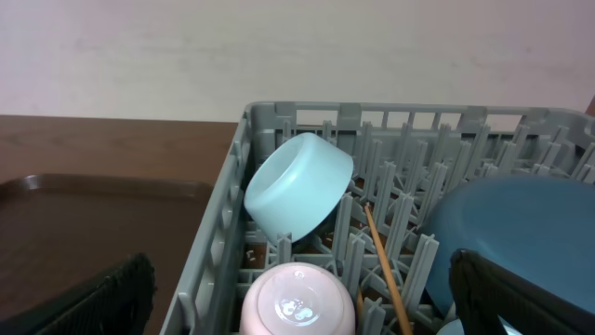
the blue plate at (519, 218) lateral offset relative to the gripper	Right: 0.17m
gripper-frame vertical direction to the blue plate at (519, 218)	Down
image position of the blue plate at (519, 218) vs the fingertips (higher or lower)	Higher
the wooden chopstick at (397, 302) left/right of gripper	Right
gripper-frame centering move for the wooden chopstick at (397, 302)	Right: 0.08m, down: 0.13m
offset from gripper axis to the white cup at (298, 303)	Right: 0.00m, down: 0.05m
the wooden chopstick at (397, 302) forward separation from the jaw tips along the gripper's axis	0.11m
